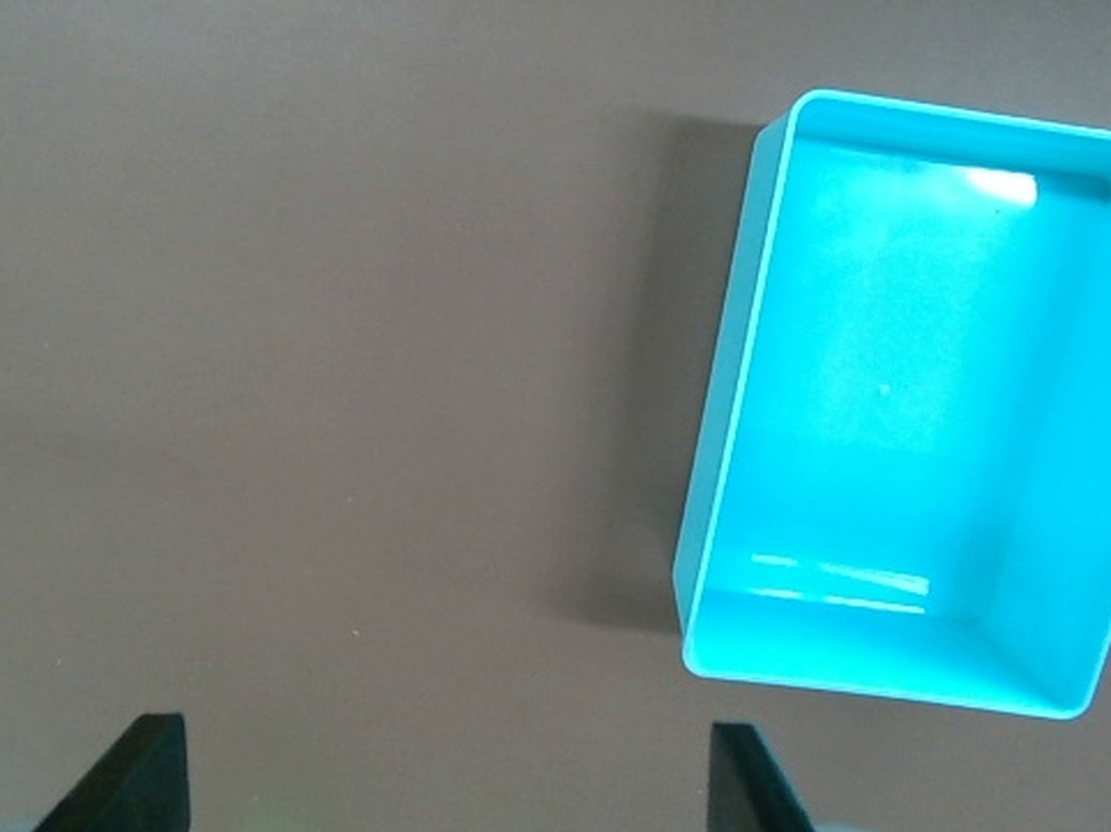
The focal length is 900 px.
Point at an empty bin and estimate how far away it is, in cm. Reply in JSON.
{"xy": [722, 413], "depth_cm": 48.5}
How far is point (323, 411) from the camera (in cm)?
57.4
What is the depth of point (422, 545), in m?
0.595
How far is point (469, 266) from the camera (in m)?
0.551
